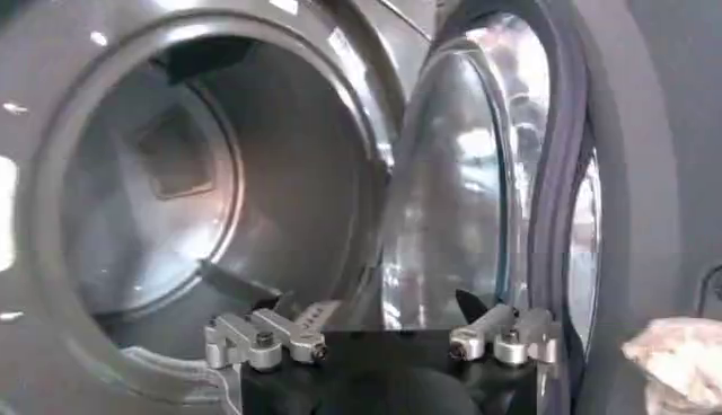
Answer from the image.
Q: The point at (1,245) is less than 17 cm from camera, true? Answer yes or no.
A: No
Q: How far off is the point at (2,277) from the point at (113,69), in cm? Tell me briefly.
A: Straight line: 18.5 cm.
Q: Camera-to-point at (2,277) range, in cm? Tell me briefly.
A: Roughly 27.9 cm from the viewpoint.
